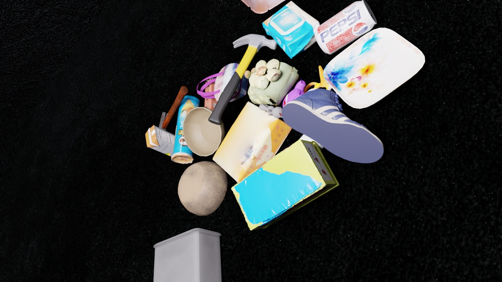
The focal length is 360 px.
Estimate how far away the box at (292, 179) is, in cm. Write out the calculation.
Edges: (241, 210), (326, 160)
Physical span parallel to the image plane ≈ 22.6 cm
Apparent span = √((326 - 241)² + (210 - 160)²) = 99 px
Distance from the camera = focal length · physical span / apparent span = 360 · 22.6 / 99 = 82.2 cm
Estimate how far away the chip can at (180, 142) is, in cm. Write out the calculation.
Edges: (191, 95), (181, 164)
Physical span parallel to the image plane ≈ 23.2 cm
Apparent span = √((191 - 181)² + (164 - 95)²) = 70 px
Distance from the camera = focal length · physical span / apparent span = 360 · 23.2 / 70 = 119.3 cm
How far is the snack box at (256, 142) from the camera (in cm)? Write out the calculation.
Edges: (271, 115), (231, 177)
Physical span parallel to the image plane ≈ 19.8 cm
Apparent span = √((271 - 231)² + (177 - 115)²) = 74 px
Distance from the camera = focal length · physical span / apparent span = 360 · 19.8 / 74 = 96.3 cm
